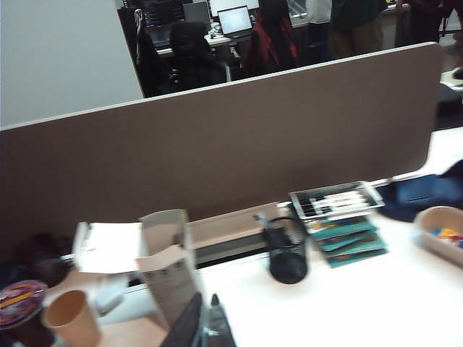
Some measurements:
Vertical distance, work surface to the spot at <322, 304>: 0 millimetres
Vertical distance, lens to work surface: 528 millimetres
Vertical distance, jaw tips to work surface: 449 millimetres
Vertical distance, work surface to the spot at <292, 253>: 68 millimetres
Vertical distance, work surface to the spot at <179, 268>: 148 millimetres
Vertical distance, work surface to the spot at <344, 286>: 0 millimetres
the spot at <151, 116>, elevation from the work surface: 315 millimetres
